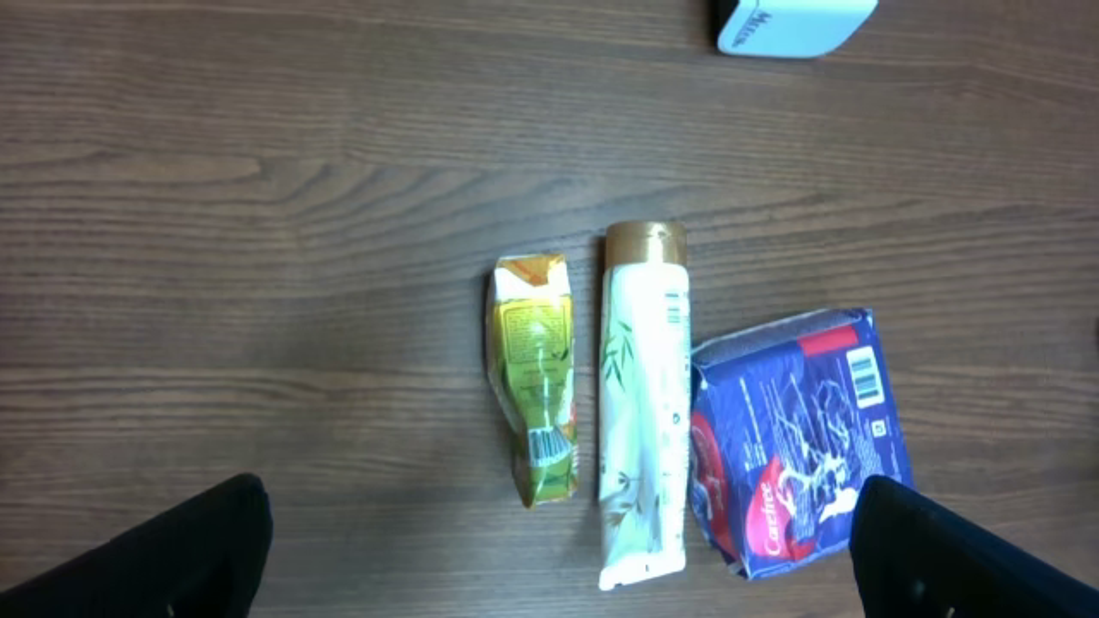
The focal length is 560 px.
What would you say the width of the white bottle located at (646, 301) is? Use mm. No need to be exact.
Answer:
Approx. 52 millimeters.
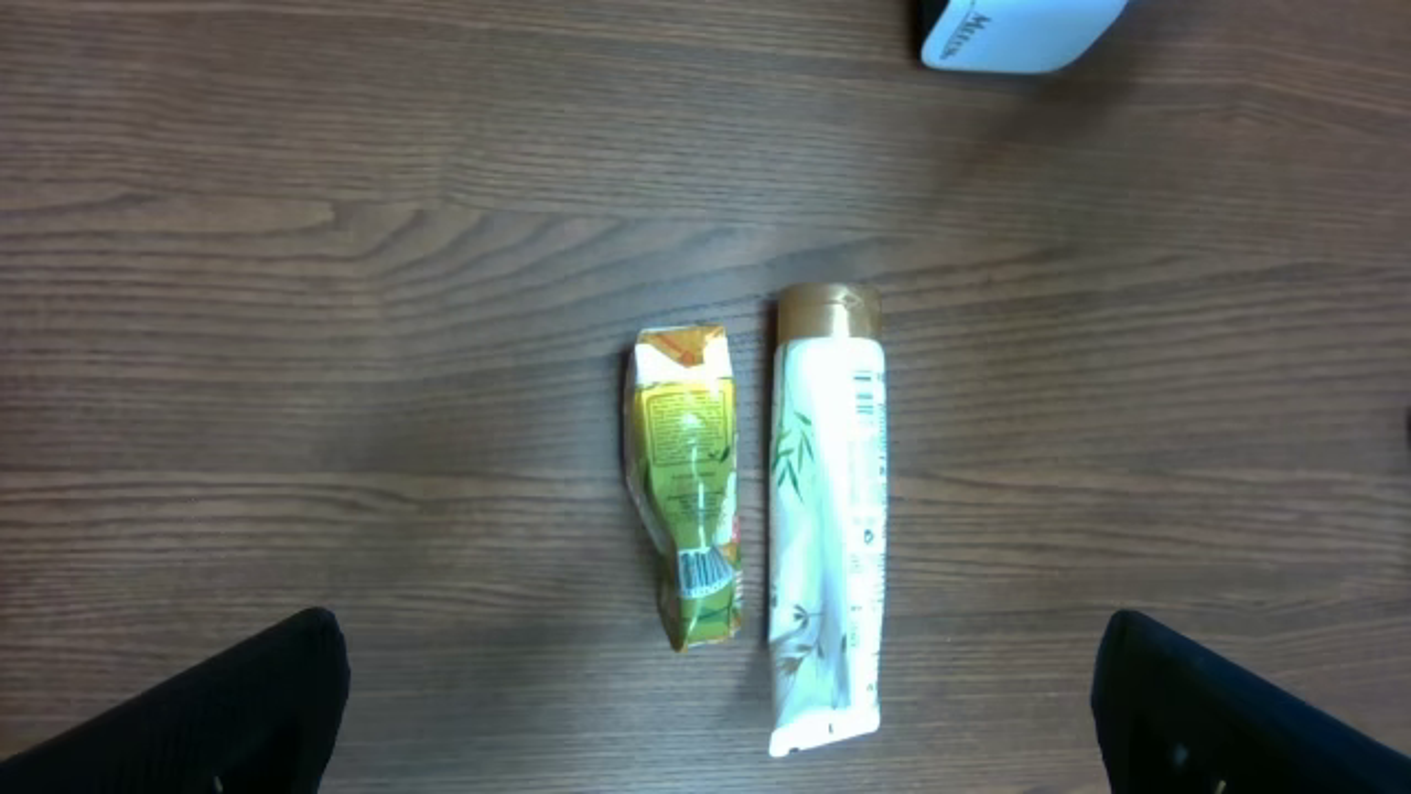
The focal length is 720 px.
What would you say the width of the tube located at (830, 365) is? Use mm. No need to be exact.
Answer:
Approx. 50 millimeters.
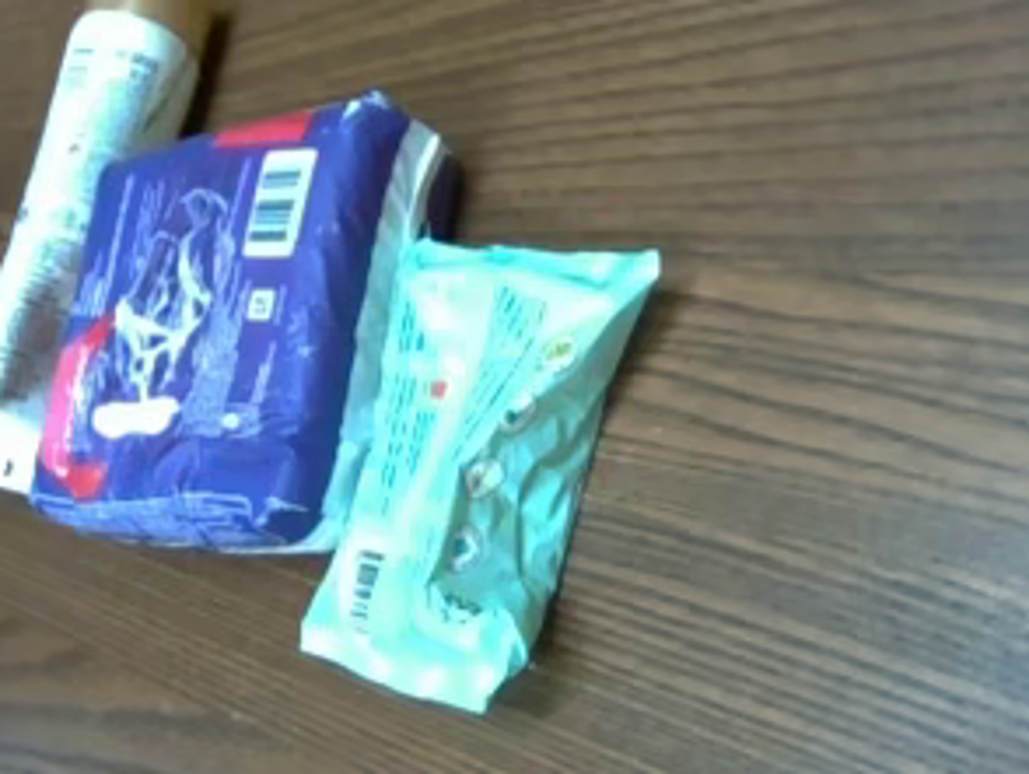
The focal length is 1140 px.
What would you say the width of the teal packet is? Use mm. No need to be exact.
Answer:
Approx. 58 millimeters.
